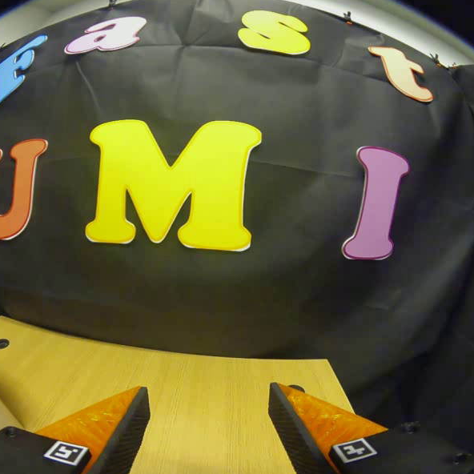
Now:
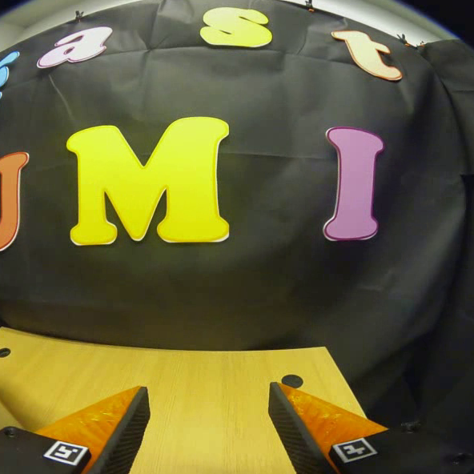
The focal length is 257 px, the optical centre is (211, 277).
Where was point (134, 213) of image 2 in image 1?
[155, 214]
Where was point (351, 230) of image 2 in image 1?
[368, 250]
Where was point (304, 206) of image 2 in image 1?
[326, 223]
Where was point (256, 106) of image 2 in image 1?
[289, 116]
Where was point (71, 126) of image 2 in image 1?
[96, 118]
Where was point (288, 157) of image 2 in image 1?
[316, 172]
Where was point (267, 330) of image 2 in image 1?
[273, 340]
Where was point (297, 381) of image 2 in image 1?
[298, 389]
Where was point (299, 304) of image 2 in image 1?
[308, 317]
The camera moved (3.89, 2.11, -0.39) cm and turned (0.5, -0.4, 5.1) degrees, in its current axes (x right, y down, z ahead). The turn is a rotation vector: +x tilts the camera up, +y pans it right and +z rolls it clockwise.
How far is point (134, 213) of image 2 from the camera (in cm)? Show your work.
Match in image 1: (155, 214)
Lens distortion: too large to triangulate
Depth by eye ≈ 52.1 cm
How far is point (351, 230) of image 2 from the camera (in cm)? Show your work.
Match in image 1: (368, 250)
Lens distortion: too large to triangulate
Depth by eye ≈ 52.1 cm
